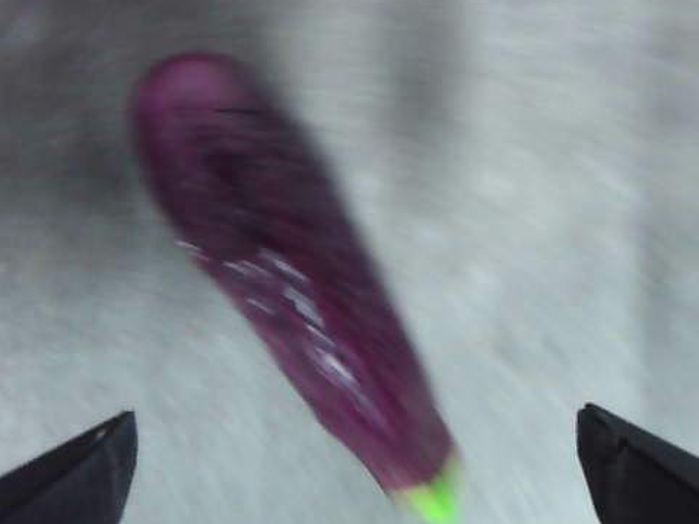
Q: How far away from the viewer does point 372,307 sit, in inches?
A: 7.6 inches.
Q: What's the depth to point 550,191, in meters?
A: 0.258 meters.
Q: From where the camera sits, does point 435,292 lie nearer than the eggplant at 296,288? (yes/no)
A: No.
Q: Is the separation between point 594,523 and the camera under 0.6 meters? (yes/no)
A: Yes.
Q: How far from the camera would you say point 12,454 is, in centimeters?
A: 18.2 centimeters.
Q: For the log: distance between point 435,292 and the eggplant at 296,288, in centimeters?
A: 7.5 centimeters.
